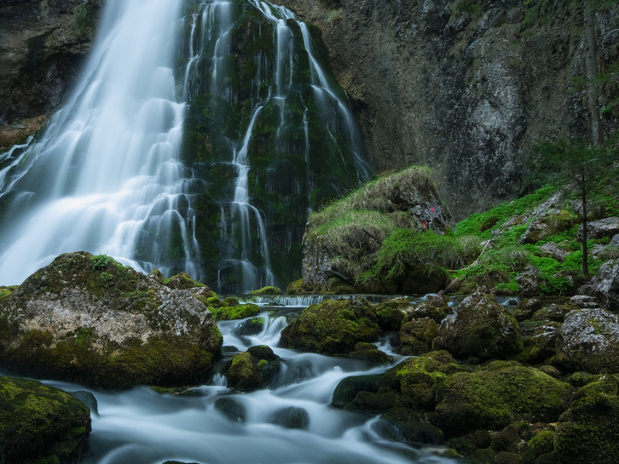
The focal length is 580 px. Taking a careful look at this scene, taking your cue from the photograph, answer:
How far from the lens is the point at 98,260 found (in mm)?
7551

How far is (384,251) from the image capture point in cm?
1340

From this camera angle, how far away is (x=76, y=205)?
18.7 meters

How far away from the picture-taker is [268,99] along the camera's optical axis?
22581 millimetres

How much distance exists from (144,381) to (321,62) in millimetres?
20353

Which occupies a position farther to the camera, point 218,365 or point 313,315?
point 313,315

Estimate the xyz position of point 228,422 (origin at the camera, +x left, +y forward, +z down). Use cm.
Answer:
(96, 656, 223)

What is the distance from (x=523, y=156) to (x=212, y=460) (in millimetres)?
16520

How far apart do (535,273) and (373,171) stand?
12743mm

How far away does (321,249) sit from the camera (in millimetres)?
15012

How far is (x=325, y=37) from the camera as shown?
27246mm

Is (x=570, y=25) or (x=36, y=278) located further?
(x=570, y=25)

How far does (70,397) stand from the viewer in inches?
205

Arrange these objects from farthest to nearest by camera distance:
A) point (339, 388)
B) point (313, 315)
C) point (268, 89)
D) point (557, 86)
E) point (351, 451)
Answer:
point (268, 89) > point (557, 86) > point (313, 315) > point (339, 388) > point (351, 451)

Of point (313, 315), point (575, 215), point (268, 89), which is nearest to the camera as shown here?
point (313, 315)

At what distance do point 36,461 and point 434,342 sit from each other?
18.4ft

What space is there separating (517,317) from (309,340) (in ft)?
10.8

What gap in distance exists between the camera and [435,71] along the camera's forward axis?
75.7 feet

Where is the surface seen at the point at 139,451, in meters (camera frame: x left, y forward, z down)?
(1.61, 5.25, 2.08)

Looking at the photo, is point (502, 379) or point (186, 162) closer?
point (502, 379)

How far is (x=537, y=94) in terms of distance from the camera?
1976 centimetres

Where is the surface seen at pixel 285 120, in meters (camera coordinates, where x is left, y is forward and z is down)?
(0.96, 21.85, -4.01)

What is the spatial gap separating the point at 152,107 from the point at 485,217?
12716mm
